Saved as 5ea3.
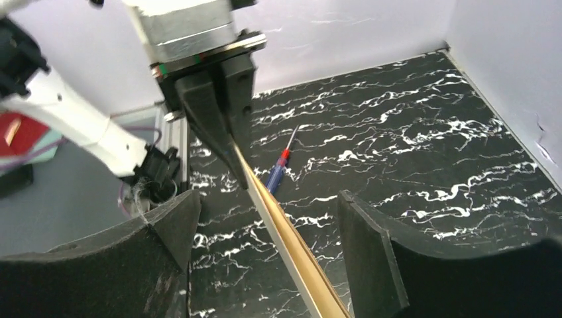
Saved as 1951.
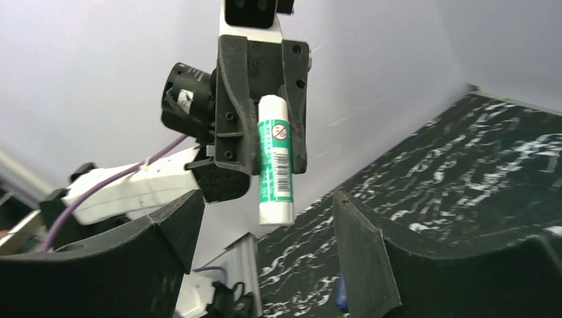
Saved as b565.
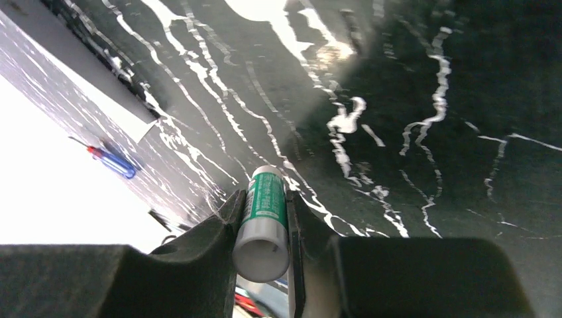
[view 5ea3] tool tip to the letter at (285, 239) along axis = 5 mm.
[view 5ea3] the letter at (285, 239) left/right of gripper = Right.
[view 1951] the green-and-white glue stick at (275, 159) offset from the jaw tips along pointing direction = 22 mm.
